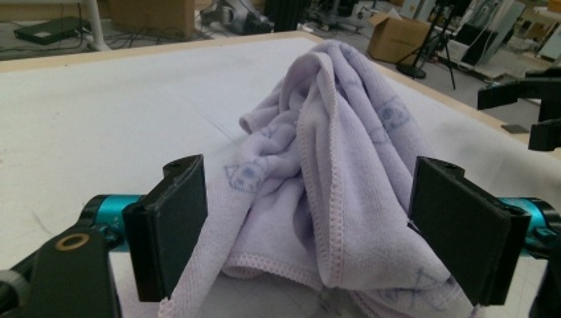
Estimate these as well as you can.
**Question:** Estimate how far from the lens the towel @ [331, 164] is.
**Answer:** approx. 11.0 centimetres

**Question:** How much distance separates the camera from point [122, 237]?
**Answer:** approx. 7.1 centimetres

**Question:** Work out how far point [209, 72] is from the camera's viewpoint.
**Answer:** approx. 35.8 centimetres

